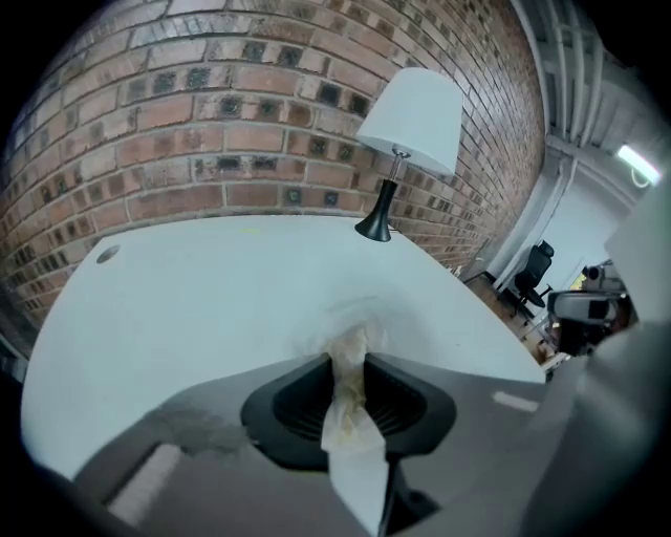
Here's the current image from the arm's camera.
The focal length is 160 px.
Check which of the flat white table at (209, 294) and the spot at pixel (332, 391) is farther from the camera.
Answer: The flat white table at (209, 294).
Check which of the crumpled white paper tissue at (345, 379) and the spot at pixel (485, 277) is farther from the camera.
Answer: The spot at pixel (485, 277).
Check which of the spot at pixel (449, 333) and the spot at pixel (362, 340) is farther from the camera.
Answer: The spot at pixel (449, 333).
Check which of the spot at pixel (315, 132) and the spot at pixel (376, 370) is farther from the camera.
Answer: The spot at pixel (315, 132).
